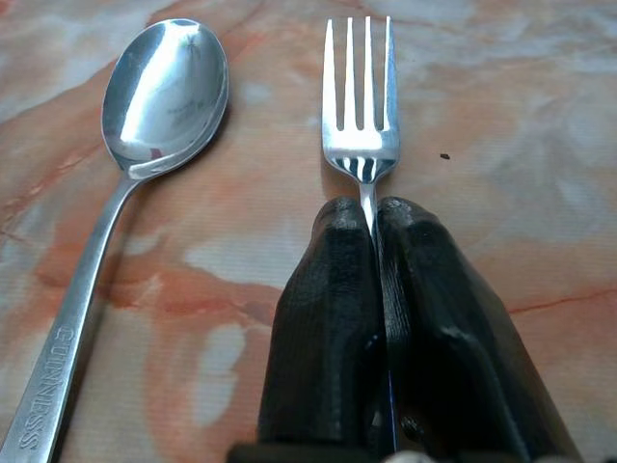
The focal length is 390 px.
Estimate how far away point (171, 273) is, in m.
0.103
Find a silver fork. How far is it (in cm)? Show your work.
Pixel: (364, 153)
Endpoints: (322, 130), (398, 130)
Size in pixels = 398 − 322 = 76 px
True size ≈ 2.5 cm
Depth = focal length × true size / size in pixels = 390 × 2.5 / 76 = 12.8 cm
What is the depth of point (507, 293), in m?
0.096
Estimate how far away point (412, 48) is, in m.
0.149
